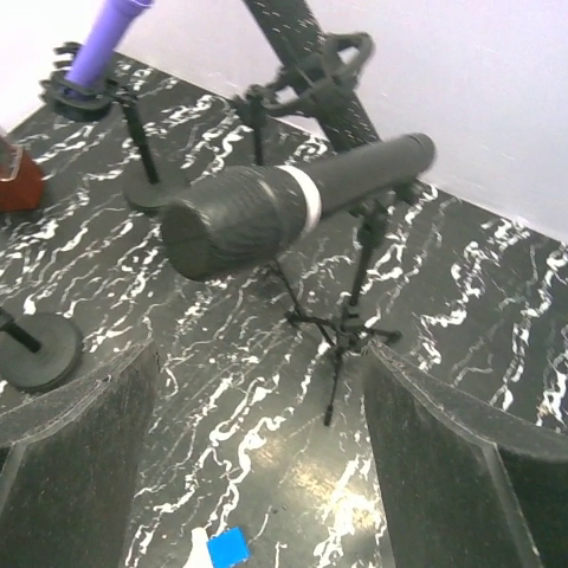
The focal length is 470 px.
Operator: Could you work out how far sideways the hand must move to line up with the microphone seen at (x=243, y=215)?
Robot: Left: 0.7 cm
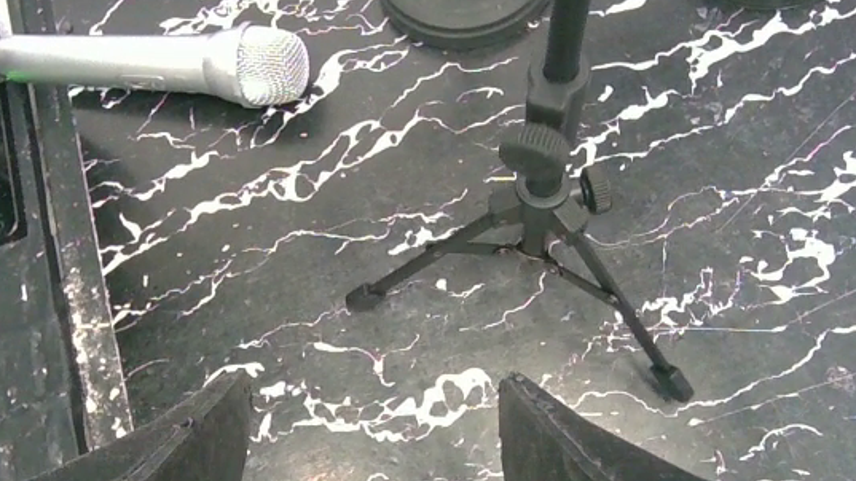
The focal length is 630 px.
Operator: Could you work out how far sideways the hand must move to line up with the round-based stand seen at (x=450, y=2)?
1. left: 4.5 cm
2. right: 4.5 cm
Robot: 2. right: 4.5 cm
